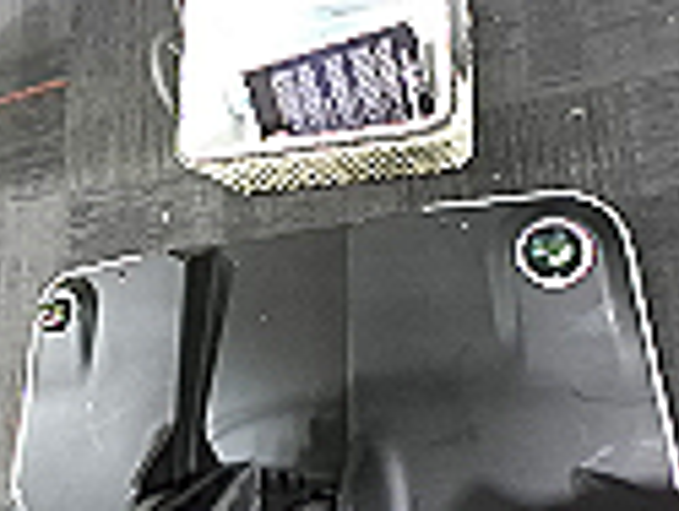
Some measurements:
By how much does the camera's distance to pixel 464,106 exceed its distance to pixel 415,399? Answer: 18.3 cm
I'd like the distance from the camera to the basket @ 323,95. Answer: 64.7 cm
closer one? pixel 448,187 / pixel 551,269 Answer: Pixel 551,269
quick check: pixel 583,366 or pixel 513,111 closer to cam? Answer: Pixel 583,366
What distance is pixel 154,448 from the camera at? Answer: 46.2 cm
